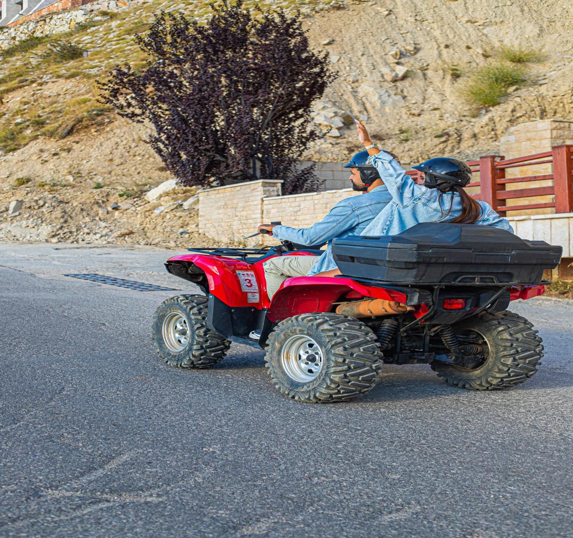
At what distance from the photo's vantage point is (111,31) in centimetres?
5669

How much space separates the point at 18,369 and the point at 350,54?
1525 inches

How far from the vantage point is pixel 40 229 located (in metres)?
24.1

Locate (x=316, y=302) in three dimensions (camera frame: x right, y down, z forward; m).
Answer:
(0.23, 0.25, 5.51)

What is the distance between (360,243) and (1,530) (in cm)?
277

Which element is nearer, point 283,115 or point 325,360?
point 325,360

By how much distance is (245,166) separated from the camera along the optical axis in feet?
75.9

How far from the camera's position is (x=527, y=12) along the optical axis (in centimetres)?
4734

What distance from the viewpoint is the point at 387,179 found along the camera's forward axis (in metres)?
5.02

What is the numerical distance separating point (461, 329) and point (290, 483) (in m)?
2.58

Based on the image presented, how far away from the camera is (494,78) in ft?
129

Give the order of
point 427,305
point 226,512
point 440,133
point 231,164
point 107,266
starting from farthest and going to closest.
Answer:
point 440,133 > point 231,164 > point 107,266 > point 427,305 > point 226,512

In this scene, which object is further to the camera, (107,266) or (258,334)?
(107,266)

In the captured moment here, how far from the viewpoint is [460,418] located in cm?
483

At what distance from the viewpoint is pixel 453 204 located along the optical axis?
5.17 m

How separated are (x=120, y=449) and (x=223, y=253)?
2.56m

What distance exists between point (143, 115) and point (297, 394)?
21435mm

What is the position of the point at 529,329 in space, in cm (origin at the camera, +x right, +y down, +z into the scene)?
(186, 47, 555)

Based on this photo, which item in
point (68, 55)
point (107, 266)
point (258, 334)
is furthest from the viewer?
point (68, 55)

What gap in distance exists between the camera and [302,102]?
23703mm

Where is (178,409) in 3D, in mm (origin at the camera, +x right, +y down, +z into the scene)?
(-734, 951, 4922)

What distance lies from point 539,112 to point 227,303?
1337 inches
